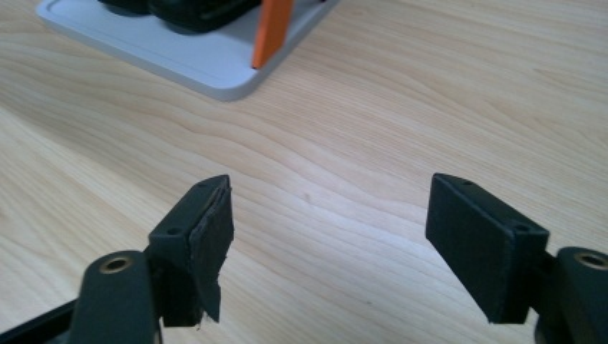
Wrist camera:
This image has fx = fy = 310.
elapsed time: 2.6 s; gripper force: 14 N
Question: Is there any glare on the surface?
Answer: Yes, there is a soft, pale glare on the surface toward the lower middle.

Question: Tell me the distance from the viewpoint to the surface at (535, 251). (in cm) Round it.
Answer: Approximately 7 cm.

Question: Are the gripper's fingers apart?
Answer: Yes, they're apart.

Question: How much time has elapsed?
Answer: The elapsed time is 2.6 s.

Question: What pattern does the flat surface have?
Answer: It has a light wood-grain pattern.

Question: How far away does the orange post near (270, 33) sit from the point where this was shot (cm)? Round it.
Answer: Approximately 23 cm.

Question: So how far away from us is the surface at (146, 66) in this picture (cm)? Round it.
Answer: Approximately 25 cm.

